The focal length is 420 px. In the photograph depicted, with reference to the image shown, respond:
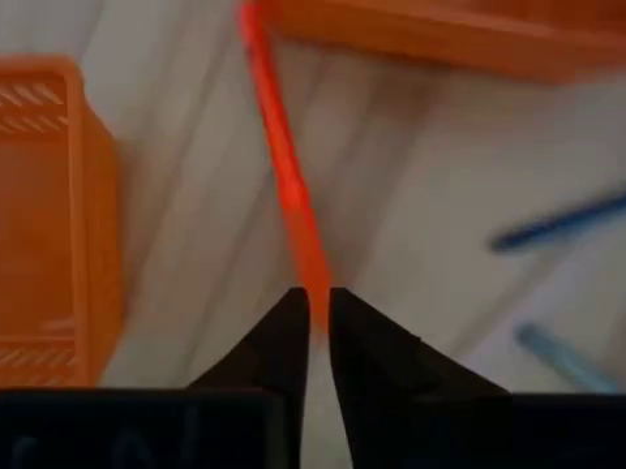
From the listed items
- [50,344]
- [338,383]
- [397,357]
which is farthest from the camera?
[50,344]

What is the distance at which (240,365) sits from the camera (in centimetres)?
6.5

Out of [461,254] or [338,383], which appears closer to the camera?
[338,383]

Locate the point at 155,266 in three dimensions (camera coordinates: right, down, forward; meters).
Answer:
(-0.068, 0.014, 0.177)

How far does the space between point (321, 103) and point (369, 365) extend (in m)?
0.131

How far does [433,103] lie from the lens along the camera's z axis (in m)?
0.180

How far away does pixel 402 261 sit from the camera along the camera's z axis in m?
0.182

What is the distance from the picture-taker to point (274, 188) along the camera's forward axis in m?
0.179

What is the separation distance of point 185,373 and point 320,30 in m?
0.152

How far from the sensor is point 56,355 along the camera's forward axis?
0.547 feet

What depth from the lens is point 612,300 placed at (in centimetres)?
18.6

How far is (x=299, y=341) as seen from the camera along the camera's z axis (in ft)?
0.245

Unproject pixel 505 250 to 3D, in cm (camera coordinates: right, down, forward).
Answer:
(8.1, 0.7, 18.3)

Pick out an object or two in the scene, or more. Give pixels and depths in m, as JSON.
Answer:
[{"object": "red pen", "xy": [282, 155], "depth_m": 0.172}]

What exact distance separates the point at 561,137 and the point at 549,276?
5.9cm

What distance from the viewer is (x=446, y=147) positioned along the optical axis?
0.593ft

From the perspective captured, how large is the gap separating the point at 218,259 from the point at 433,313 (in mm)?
95

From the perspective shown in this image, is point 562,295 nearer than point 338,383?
No
